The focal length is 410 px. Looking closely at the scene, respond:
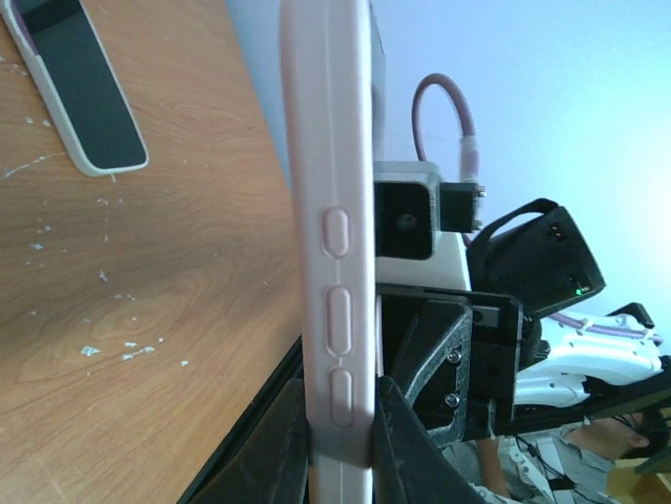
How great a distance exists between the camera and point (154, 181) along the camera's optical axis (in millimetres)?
373

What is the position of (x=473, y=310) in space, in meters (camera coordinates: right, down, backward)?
(0.068, 0.027, -0.197)

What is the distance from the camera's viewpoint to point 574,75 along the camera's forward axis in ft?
2.12

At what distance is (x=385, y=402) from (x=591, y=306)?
769 mm

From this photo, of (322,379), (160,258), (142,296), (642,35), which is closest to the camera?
(322,379)

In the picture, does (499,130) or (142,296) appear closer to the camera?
(142,296)

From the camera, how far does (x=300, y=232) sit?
60mm

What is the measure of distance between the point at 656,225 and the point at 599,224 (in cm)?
8.4

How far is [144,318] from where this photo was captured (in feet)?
1.02

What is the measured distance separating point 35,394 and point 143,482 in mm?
96

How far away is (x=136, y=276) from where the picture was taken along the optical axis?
316mm

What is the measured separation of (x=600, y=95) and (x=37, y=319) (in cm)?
77.8

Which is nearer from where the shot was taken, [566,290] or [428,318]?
[428,318]

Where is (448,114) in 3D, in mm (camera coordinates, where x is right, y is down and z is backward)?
(199, -237, -702)

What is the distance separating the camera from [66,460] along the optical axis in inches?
8.84

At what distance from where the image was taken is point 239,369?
41.8 centimetres

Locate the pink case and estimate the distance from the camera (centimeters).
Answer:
(333,210), 5.8 centimeters

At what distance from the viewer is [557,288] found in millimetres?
241
